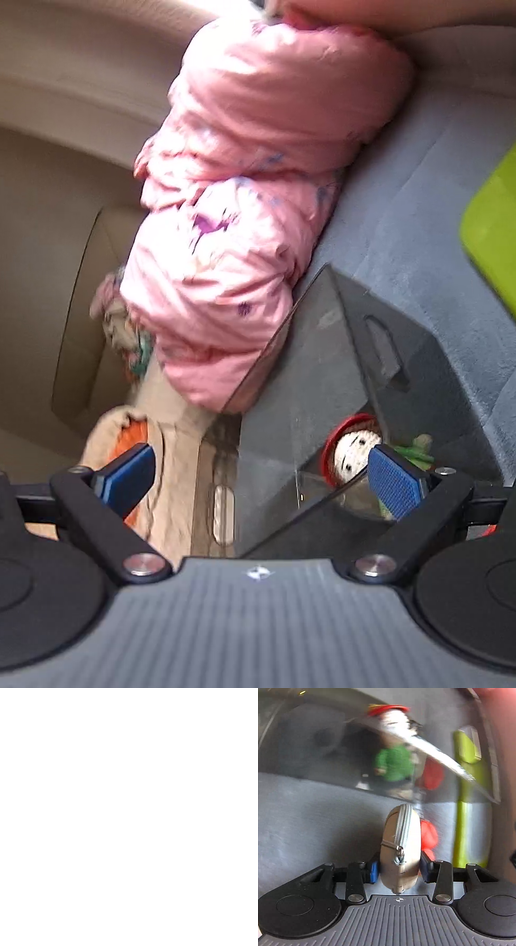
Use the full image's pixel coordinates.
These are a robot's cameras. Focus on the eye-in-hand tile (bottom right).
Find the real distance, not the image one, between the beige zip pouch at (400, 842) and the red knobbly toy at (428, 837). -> Roughly 95 mm in a straight line.
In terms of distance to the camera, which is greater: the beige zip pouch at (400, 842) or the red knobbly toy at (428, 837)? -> the red knobbly toy
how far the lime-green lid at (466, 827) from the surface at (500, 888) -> Approximately 211 mm.
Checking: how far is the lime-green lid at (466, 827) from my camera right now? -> About 247 mm from the camera.
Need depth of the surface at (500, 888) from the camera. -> 55 mm.
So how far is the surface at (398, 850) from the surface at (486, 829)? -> Best guess: 333 mm.
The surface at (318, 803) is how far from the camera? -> Looks like 148 mm.
